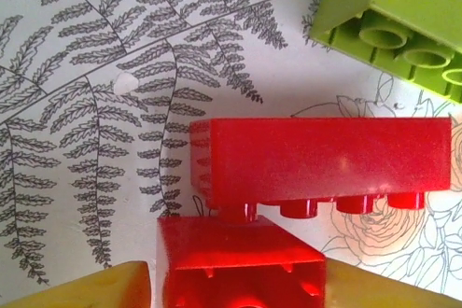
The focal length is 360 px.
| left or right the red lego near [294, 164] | right |
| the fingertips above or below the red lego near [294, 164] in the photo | below |
